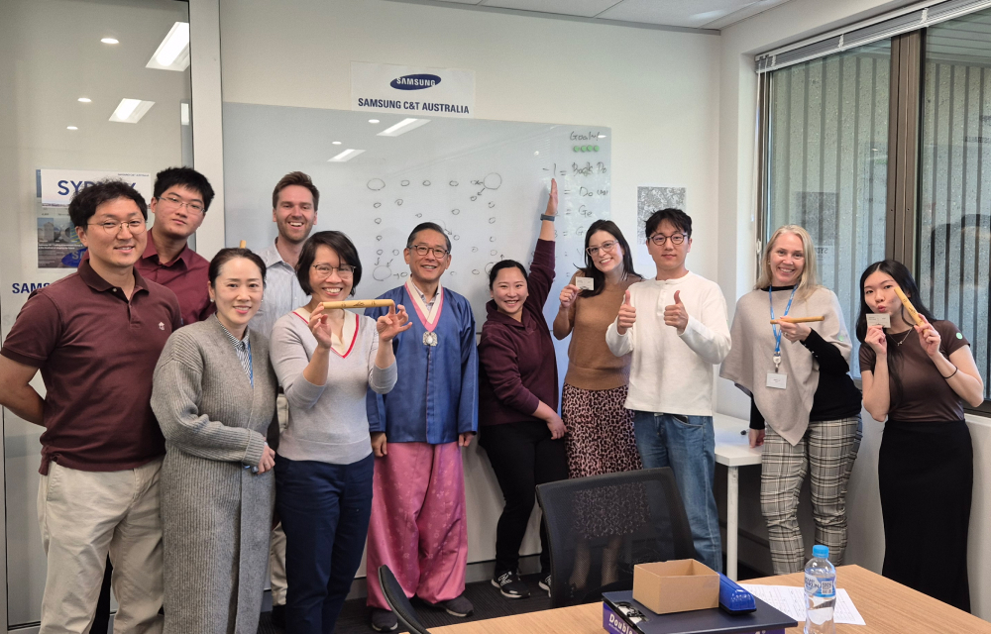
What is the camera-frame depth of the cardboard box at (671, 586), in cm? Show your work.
Edge pixels: (632, 590), (719, 580)
Actual size parallel to the image plane ≈ 17.4 cm
Size in the image = sqrt((719 - 632)^2 + (590 - 580)^2) = 88 px
Focal length ≈ 750 px
Distance = focal length * actual size / size in the image = 750 * 17.4 / 88 = 148.3 cm
